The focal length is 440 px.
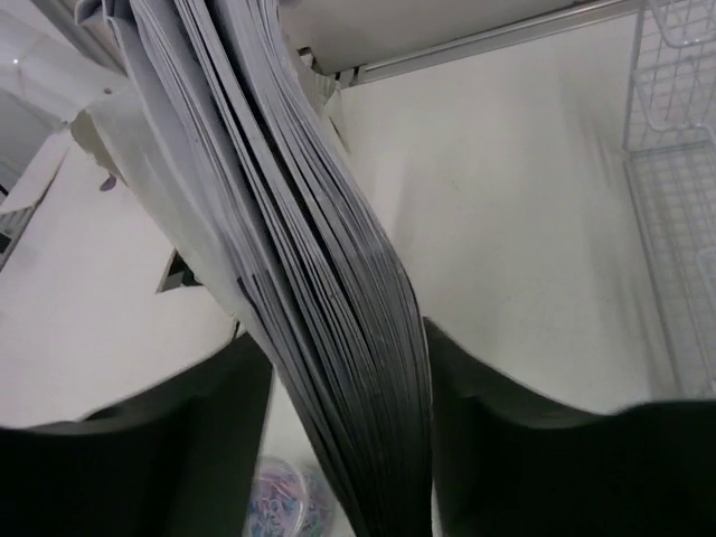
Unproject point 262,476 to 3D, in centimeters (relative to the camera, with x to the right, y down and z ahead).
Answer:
(-6.7, 13.9, 30.0)

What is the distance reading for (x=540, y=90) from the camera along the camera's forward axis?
45.4 centimetres

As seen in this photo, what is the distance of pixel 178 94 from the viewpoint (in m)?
0.073

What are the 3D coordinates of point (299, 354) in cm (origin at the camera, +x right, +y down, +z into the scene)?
(-1.1, 1.5, 7.8)

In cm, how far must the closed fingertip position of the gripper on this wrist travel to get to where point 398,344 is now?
6.5

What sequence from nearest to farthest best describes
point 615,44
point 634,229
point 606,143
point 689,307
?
point 689,307 → point 634,229 → point 606,143 → point 615,44

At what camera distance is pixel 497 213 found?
15.55 inches

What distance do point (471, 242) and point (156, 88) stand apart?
0.340m

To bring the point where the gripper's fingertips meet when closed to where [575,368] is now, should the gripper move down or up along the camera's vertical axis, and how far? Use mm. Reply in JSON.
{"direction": "down", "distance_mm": 48}

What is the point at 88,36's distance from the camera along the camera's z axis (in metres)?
0.645

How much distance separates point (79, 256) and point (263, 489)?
490 millimetres

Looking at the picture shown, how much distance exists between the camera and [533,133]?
428 millimetres

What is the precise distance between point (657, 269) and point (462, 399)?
305 millimetres

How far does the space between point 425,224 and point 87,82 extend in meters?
0.332

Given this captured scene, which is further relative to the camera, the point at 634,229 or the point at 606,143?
the point at 606,143

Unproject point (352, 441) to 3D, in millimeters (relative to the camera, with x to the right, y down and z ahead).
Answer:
(-1, 32, 82)

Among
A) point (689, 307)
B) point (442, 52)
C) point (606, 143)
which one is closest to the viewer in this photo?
point (689, 307)

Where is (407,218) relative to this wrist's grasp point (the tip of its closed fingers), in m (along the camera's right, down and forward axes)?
(0.051, -0.071, 0.281)

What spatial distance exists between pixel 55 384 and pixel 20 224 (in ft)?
1.272

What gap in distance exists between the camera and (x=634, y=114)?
1.300 ft

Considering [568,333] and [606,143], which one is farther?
[606,143]

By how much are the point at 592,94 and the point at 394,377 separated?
449mm

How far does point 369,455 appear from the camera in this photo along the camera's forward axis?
8.3 cm

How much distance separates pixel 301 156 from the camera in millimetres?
77

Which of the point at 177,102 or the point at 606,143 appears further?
the point at 606,143

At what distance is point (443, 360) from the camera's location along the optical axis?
106mm

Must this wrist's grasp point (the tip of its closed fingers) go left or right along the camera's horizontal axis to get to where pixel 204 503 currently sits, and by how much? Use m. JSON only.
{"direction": "left", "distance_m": 0.025}
